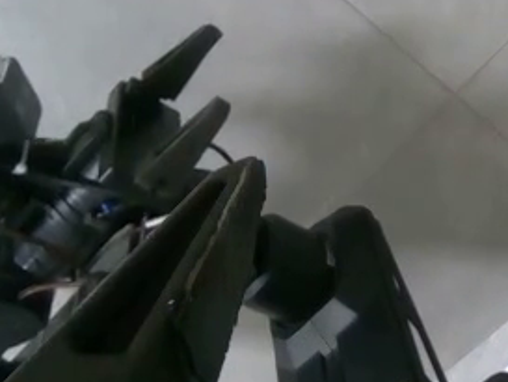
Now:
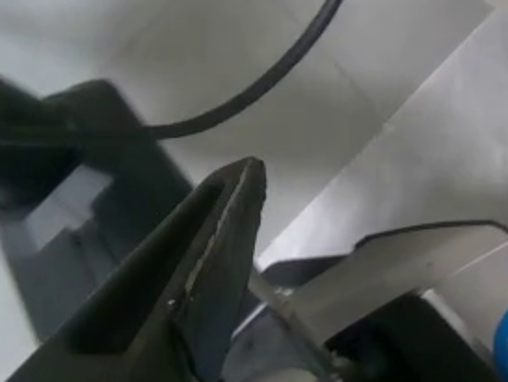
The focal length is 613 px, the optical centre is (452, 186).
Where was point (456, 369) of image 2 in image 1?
out of view
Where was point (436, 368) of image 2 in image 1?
out of view
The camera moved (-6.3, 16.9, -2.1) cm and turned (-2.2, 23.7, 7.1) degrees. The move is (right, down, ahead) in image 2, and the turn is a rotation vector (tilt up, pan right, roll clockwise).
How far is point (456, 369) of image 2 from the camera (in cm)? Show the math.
Same point in image 1: out of view, so can't triangulate
Depth ≈ 73.2 cm
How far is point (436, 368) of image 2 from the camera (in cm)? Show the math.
Same point in image 1: out of view, so can't triangulate
Depth ≈ 73.7 cm
